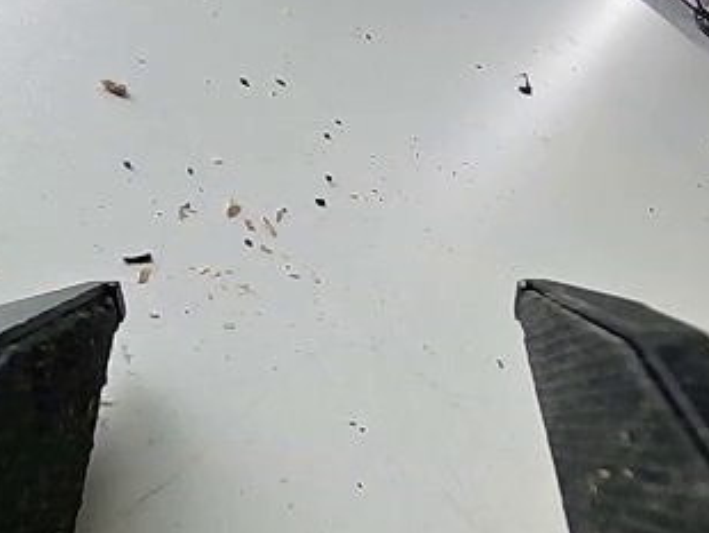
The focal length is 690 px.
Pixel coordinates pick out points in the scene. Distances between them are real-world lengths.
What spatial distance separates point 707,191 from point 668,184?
0.101ft

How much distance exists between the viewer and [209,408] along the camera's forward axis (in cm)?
9.9

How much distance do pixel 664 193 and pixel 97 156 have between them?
0.707 ft

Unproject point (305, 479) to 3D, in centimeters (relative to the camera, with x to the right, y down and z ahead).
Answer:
(-0.7, 3.0, 9.9)

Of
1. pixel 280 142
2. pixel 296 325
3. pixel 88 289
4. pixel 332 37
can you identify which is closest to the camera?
pixel 88 289

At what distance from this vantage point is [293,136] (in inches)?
6.09

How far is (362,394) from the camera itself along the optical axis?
0.382 feet

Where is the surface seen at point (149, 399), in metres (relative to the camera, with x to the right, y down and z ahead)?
(-0.029, 0.019, 0.095)

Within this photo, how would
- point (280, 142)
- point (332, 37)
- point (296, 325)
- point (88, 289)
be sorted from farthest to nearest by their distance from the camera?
point (332, 37), point (280, 142), point (296, 325), point (88, 289)

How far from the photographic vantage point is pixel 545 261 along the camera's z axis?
17.8cm

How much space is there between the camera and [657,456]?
66 mm

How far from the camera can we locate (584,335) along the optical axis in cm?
8.1

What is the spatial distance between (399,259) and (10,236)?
7.7 cm

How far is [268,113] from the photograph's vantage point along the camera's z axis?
0.15 metres

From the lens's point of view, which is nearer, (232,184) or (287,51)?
(232,184)

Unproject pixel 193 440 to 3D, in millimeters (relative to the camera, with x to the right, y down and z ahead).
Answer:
(-22, 24, 94)

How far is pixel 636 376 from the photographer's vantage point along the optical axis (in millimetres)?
70

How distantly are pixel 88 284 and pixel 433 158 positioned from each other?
0.360 feet

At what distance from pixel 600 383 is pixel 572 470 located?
15mm

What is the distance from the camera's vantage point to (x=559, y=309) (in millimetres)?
90

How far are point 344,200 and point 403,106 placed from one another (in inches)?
2.18

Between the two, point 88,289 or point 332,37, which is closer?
point 88,289

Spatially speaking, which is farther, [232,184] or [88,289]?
[232,184]
